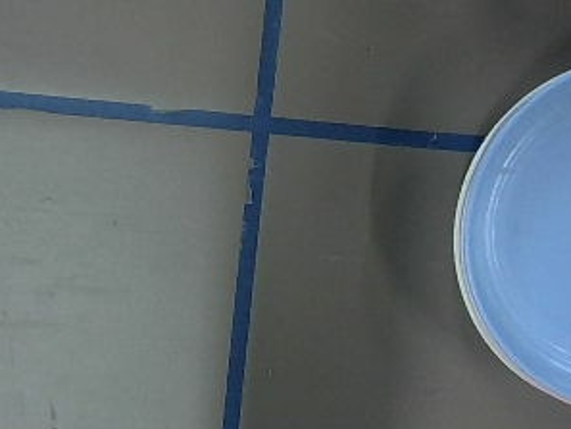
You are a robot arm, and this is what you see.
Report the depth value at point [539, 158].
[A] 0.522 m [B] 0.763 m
A
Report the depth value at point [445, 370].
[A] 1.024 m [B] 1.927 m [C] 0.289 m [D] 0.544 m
D
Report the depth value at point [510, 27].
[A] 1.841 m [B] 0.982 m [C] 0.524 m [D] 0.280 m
C
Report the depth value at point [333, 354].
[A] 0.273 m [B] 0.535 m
B
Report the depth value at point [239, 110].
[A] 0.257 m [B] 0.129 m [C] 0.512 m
C
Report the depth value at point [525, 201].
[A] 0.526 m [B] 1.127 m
A
